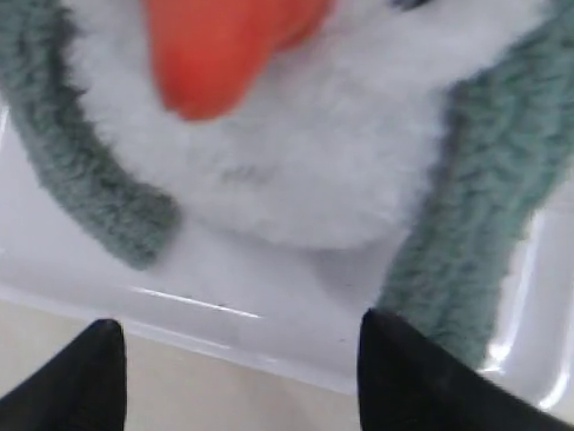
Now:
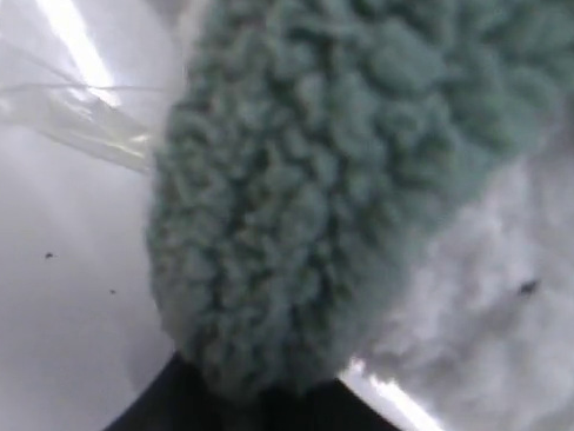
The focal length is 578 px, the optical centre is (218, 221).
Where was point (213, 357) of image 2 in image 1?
moved
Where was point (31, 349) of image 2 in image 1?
[37, 193]
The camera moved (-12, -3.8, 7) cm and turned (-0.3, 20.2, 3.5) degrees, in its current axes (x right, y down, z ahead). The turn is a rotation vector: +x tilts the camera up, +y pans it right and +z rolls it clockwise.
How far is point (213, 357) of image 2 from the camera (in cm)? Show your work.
In image 1: it moved, so can't triangulate
Depth by eye ≈ 9.2 cm
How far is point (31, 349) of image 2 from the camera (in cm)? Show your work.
In image 1: (37, 193)
Lens distortion: small
Corrected for the turn = (37, 193) rotated by (0.3, -20.2, -3.5) degrees = (-229, 204)
Shift in x = -229 - 31 = -260 px
Pixels from centre = -229 - 218 = -447 px
Depth = (focal length × move right - pixels from centre × move ahead) / shift = (578 × (-12) - (-447) × 7) / (-260) = (-6936 - (-3129)) / (-260) = -3807 / (-260) = 14.6 cm
